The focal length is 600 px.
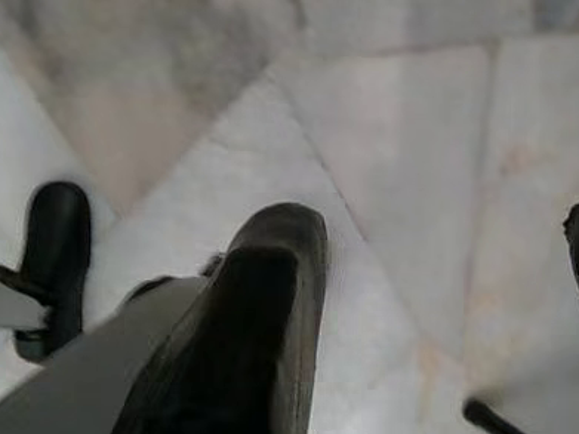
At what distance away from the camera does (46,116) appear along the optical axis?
690 millimetres

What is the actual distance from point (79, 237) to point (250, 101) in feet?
0.773

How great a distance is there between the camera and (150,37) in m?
0.664

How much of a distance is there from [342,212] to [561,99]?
26.7 centimetres

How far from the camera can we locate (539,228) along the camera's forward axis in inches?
24.77

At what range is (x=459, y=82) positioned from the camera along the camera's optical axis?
624 millimetres

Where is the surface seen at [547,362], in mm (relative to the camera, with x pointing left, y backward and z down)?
(-281, -641, 159)

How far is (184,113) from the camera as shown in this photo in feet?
2.189

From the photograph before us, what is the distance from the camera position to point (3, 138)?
700mm

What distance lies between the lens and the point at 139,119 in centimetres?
67.5

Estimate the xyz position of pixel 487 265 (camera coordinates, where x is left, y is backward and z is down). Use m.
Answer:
(-0.216, -0.641, 0.054)

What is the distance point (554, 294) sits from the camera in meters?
0.633

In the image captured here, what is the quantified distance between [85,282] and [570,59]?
585mm

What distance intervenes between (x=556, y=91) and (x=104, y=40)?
49.5cm

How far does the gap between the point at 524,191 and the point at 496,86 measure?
11.8 cm

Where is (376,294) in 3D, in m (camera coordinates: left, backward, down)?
(-0.097, -0.662, 0.084)

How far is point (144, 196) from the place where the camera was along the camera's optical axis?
0.684 metres

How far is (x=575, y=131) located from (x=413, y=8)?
0.721 feet
